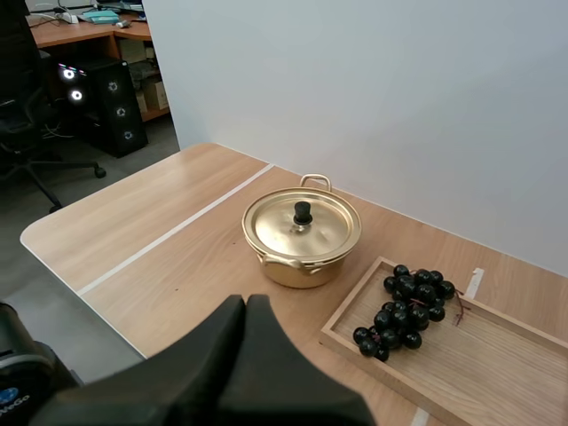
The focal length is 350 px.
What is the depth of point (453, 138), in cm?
50.4
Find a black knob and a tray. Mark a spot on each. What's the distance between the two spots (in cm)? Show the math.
Black knob: at (303, 217), depth ≈ 48.3 cm
Tray: at (485, 370), depth ≈ 38.9 cm
Gap across the image ≈ 26.9 cm
Depth gap = 48.3 - 38.9 = 9.4 cm
Distance = sqrt(gap across the image^2 + depth gap^2) = sqrt(26.9^2 + 9.4^2) = 28.5 cm
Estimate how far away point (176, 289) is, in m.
0.492
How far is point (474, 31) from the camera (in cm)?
42.1
